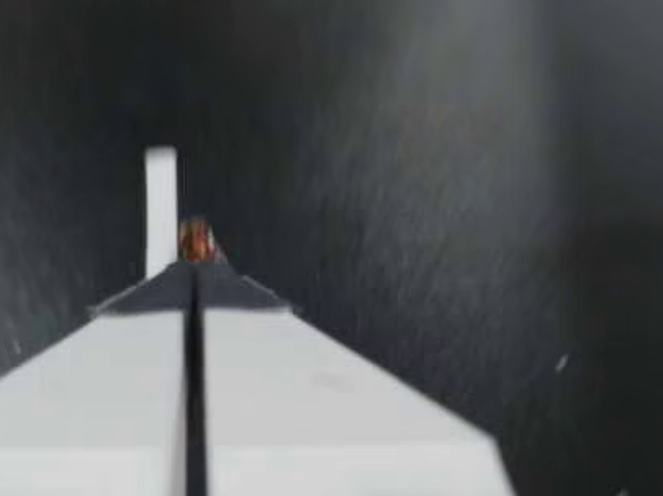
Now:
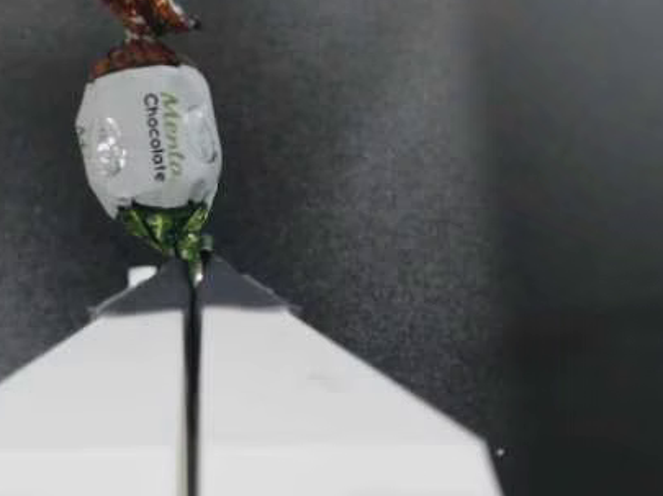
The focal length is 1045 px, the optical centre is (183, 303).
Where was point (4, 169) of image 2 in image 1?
[11, 57]
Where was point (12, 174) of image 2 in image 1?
[20, 62]
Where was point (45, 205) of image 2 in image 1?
[55, 96]
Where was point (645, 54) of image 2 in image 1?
out of view
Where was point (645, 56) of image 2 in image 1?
out of view
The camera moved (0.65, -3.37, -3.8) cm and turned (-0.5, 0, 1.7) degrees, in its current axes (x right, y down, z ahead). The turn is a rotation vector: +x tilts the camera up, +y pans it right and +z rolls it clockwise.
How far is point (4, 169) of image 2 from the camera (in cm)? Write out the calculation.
In image 1: (11, 57)
Lens distortion: small
Without the rotation = (11, 57) rotated by (0.5, 0, -1.7) degrees = (3, 53)
Shift in y = 53 - 169 = -116 px
Pixels from centre = 53 - 303 = -250 px
Depth = (focal length · move down - pixels from centre · move ahead) / shift = (1045 · (-3.37) - (-250) · (-3.8)) / (-116) = (-3521.65 - 950) / (-116) = -4471.65 / (-116) = 38.5 cm
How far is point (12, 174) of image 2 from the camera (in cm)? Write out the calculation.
In image 1: (20, 62)
Lens distortion: small
Without the rotation = (20, 62) rotated by (0.5, 0, -1.7) degrees = (12, 57)
Shift in y = 57 - 174 = -117 px
Pixels from centre = 57 - 303 = -246 px
Depth = (focal length · move down - pixels from centre · move ahead) / shift = (1045 · (-3.37) - (-246) · (-3.8)) / (-117) = (-3521.65 - 934.8) / (-117) = -4456.45 / (-117) = 38.1 cm
